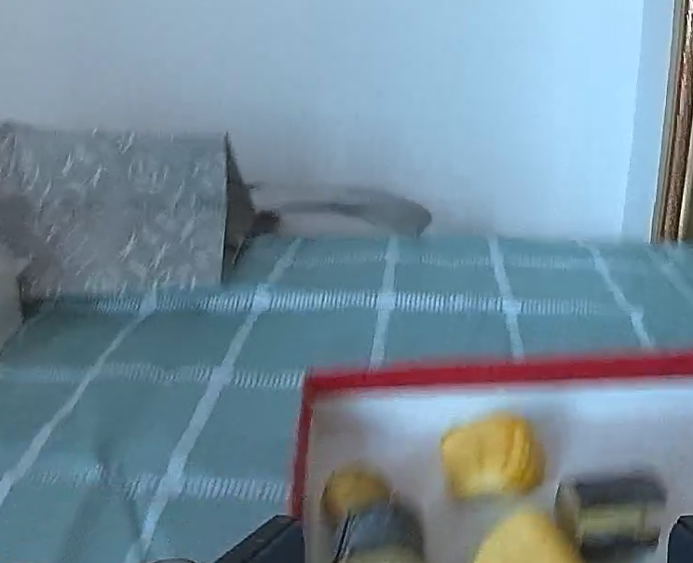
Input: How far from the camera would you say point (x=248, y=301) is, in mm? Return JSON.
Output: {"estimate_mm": 516}
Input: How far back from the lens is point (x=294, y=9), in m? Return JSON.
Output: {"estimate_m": 0.749}
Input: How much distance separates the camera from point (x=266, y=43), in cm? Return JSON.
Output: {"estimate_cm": 76.3}
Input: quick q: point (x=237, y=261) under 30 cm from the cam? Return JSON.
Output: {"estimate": false}
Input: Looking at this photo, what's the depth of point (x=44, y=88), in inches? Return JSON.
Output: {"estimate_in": 31.3}
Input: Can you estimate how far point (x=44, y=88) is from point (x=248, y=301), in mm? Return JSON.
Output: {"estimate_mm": 492}
